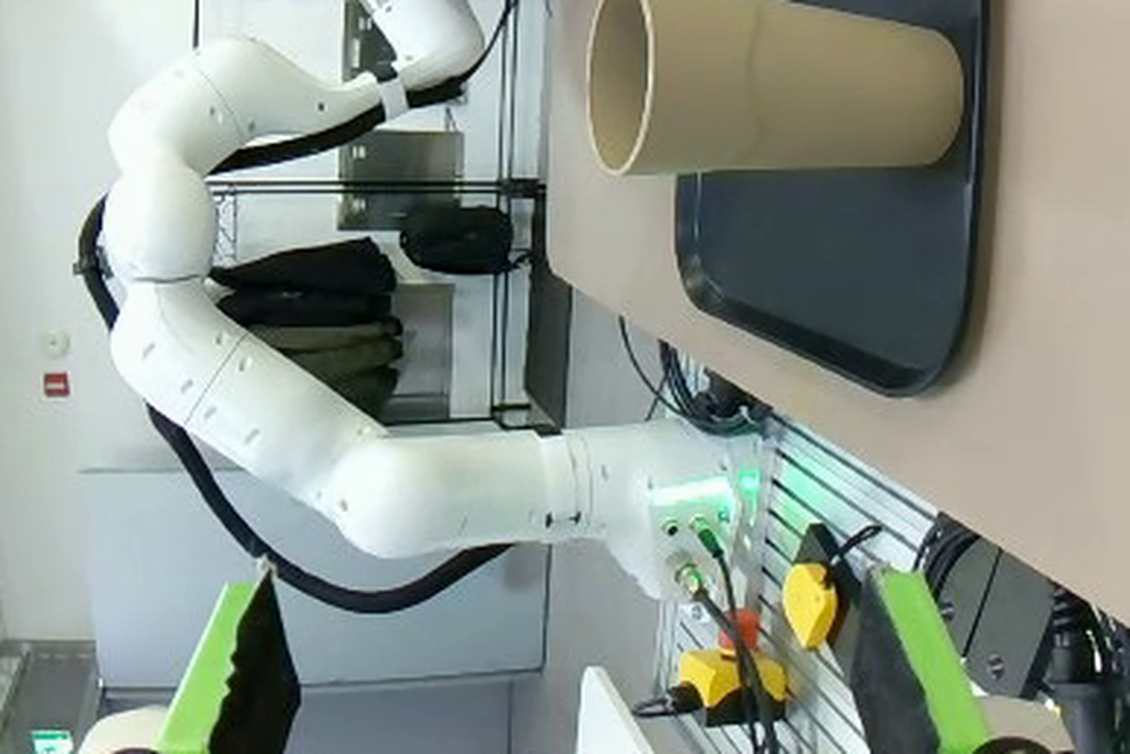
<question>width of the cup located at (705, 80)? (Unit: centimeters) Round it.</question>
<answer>Roughly 7 centimeters.</answer>
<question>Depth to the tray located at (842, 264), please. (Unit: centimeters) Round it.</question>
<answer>Roughly 56 centimeters.</answer>
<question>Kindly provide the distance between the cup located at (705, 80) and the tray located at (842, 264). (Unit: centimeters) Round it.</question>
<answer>Roughly 20 centimeters.</answer>
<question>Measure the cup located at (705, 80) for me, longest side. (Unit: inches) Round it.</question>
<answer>Roughly 7 inches.</answer>
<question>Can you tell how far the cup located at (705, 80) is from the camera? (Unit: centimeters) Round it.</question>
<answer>Roughly 41 centimeters.</answer>
